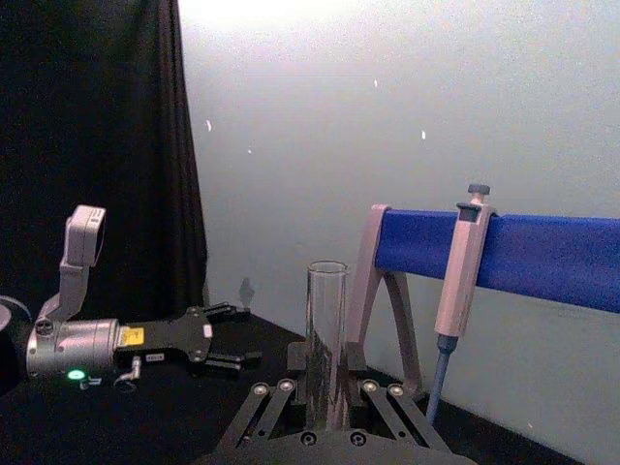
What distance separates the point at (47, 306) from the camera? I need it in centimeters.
36.7
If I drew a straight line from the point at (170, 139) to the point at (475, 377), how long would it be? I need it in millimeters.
897
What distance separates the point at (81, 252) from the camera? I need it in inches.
12.8
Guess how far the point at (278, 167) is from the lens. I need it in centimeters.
77.2
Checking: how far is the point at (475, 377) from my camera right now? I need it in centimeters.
49.3
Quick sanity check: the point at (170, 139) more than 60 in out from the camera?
No
